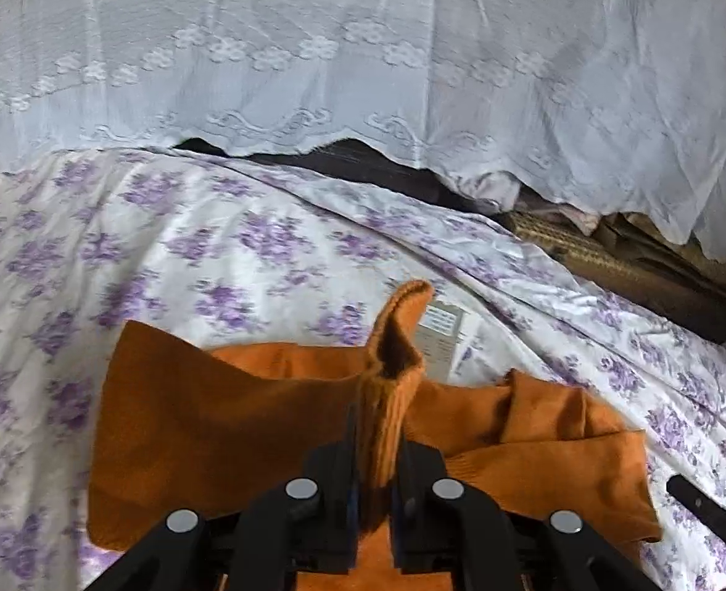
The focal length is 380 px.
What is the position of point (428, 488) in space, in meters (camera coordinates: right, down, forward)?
(0.014, 0.041, 0.074)

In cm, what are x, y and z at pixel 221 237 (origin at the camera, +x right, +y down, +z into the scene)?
(-13.4, -5.6, 33.8)

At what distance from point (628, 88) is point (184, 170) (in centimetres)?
58.1

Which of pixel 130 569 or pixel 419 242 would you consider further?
pixel 419 242

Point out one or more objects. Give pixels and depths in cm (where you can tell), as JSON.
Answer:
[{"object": "white lace cover", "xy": [316, 41]}, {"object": "floral bedsheet", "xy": [69, 288], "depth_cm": 26.1}, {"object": "orange knit garment", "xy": [229, 411]}]

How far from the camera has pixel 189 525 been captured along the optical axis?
5.9cm

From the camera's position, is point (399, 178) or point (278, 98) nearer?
point (278, 98)

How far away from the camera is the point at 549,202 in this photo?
50.3cm

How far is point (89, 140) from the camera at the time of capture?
0.441m

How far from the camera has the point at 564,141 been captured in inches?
17.08

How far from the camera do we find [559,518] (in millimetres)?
59

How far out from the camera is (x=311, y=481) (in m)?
0.073

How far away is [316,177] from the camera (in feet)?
1.560

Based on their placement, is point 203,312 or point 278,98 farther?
point 278,98

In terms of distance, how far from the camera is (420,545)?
0.062 meters

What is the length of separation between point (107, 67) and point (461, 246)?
22.26 inches

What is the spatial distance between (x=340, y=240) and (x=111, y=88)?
0.439m

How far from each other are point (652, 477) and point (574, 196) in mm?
387
